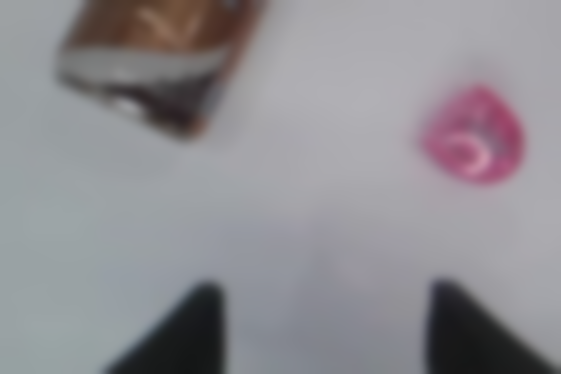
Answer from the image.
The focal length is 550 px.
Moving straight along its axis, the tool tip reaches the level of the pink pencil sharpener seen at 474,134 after 13.2 cm.
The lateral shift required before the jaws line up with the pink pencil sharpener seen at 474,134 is 6.5 cm right.
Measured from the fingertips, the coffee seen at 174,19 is 11.4 cm away.
